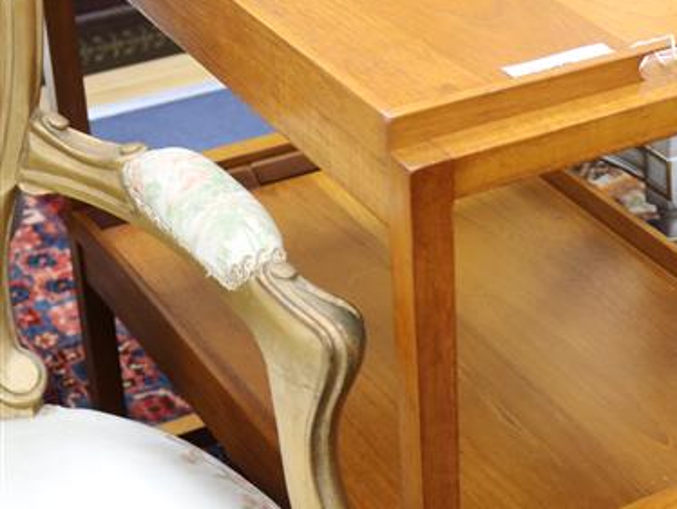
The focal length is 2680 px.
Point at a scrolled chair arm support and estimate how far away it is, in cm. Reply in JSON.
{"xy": [297, 388], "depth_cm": 159.9}
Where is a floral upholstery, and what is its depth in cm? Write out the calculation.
Position in the image: (203, 212)
Endpoints: (131, 156), (265, 261)
Size in the image = sqrt((265 - 131)**2 + (261 - 156)**2) = 170 px
Real size ~ 10.4 cm
Depth = focal length * real size / size in the image = 2680 * 10.4 / 170 = 164.0 cm
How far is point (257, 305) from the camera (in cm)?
159.5
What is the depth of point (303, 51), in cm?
162.9
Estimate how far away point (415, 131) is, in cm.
155.4
